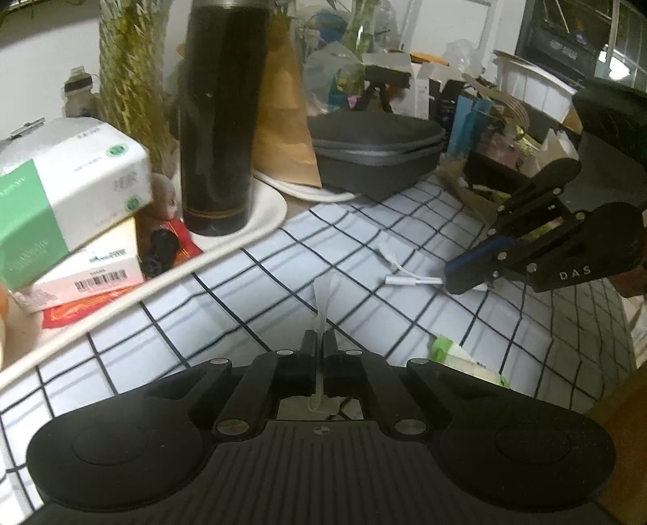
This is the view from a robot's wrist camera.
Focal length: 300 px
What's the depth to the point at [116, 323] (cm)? That's 16.5 centimetres.
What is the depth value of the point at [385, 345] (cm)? The camera is 19.6 centimetres from the point at [385, 345].
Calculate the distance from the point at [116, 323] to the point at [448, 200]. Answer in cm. Straight line: 41.5 centimetres.
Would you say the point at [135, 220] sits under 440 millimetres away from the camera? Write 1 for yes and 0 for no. 1
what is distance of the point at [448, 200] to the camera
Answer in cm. Somewhere near 39.3 centimetres.
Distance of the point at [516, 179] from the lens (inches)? 16.1 inches or so.
